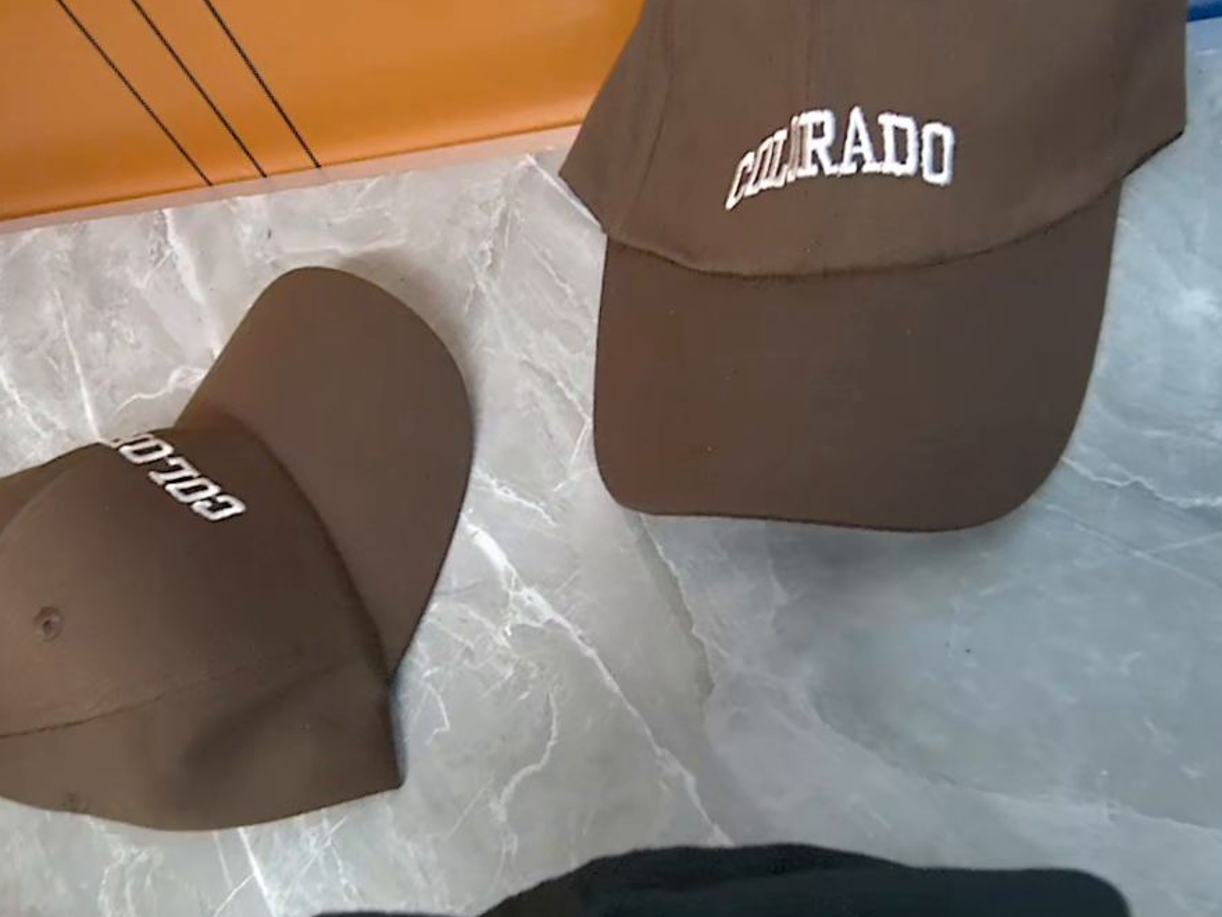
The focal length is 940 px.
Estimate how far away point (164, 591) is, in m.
0.291
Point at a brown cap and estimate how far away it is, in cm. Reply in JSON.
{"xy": [890, 95], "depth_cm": 26.4}
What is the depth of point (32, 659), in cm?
28.2
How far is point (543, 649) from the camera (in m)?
0.319
